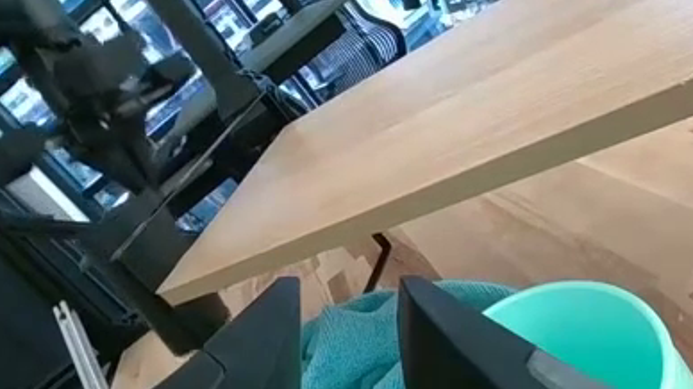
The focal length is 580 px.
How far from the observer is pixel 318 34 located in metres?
1.225

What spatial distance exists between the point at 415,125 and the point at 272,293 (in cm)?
21.1

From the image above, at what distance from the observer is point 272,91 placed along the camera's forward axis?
724 millimetres

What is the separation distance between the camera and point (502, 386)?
6.7 cm

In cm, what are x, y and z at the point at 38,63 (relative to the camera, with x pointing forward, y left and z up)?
(41.8, 23.3, 9.9)

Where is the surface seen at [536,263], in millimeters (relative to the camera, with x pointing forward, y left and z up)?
(405, -128, -47)

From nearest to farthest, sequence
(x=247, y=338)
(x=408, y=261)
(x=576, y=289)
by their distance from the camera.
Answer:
(x=247, y=338)
(x=576, y=289)
(x=408, y=261)

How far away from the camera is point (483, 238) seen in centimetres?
46.9

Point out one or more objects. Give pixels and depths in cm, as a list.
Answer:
- mug (576,332): 23.1 cm

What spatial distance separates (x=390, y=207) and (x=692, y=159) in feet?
0.831

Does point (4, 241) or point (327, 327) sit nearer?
point (327, 327)

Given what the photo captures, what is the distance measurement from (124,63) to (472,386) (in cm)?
44.0

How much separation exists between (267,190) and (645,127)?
0.243 metres

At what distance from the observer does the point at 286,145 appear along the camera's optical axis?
1.437 feet

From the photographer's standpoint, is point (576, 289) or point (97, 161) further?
point (97, 161)

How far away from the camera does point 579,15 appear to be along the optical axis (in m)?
0.268

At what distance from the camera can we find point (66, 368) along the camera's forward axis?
0.823m

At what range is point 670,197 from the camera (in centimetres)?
37.4
